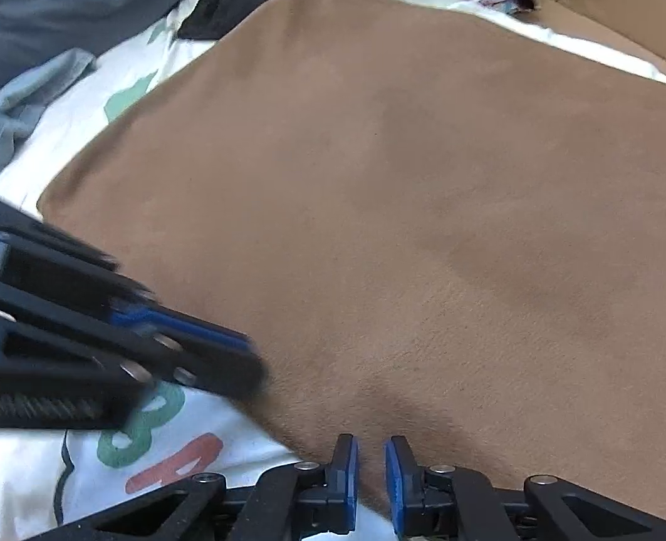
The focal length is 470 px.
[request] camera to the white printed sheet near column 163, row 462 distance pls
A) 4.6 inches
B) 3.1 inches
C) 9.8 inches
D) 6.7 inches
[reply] D) 6.7 inches
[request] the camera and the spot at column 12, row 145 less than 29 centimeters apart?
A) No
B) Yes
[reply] A) No
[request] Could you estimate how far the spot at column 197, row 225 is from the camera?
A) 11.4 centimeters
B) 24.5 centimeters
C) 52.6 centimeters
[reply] B) 24.5 centimeters
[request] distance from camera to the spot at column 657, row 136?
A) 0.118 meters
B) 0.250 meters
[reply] B) 0.250 meters
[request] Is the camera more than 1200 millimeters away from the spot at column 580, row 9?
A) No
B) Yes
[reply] A) No
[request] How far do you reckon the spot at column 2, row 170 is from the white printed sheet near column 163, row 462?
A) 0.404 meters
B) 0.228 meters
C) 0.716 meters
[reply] A) 0.404 meters
